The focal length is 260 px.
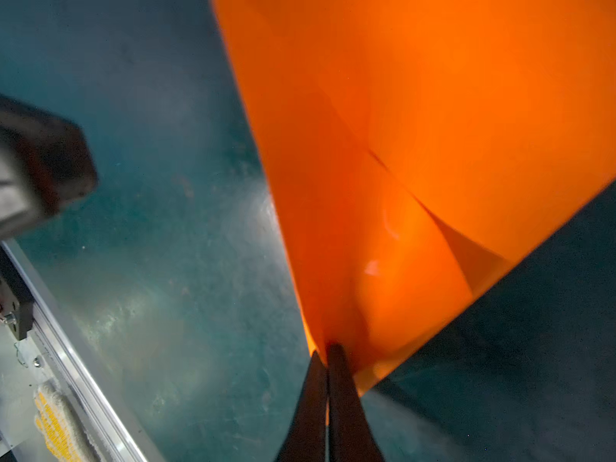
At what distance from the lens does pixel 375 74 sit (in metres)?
0.060

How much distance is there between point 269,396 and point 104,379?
7.41 inches

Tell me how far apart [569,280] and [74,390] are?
389 mm

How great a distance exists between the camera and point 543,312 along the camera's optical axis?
6.3 centimetres

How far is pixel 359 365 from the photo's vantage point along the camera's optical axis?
0.303ft

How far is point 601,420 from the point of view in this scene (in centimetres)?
6.3

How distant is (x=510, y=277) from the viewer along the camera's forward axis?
63 millimetres

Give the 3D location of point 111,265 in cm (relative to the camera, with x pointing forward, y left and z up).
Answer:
(17.6, 12.7, -2.0)

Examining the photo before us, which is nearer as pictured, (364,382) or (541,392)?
(541,392)

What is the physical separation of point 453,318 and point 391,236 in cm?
2.8

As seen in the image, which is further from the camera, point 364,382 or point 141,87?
point 141,87

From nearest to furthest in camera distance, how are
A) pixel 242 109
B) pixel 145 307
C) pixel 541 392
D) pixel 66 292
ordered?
pixel 541 392 → pixel 242 109 → pixel 145 307 → pixel 66 292

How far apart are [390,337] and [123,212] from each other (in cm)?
15.3

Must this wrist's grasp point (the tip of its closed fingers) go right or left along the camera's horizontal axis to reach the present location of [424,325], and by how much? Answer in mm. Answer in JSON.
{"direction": "right", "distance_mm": 30}

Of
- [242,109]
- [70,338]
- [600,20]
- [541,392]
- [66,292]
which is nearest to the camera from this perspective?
[600,20]

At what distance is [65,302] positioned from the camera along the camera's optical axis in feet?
0.773

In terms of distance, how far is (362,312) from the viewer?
8.5 centimetres

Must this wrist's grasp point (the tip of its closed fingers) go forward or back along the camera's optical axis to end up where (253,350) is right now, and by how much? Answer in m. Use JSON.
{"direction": "forward", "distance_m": 0.027}

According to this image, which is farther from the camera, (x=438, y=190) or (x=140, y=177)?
(x=140, y=177)

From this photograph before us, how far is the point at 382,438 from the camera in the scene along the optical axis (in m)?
0.099

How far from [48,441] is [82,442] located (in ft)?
0.350

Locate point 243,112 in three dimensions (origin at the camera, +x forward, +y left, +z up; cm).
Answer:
(9.3, 2.3, 4.1)

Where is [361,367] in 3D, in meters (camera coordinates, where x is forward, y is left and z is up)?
(0.092, -0.019, -0.044)

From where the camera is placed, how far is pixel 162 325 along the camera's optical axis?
161 millimetres

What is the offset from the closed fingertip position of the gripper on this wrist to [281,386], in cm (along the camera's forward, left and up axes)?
(2.4, 1.6, -2.1)

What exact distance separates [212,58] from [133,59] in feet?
0.162

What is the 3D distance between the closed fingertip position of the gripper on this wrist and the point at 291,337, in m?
0.017
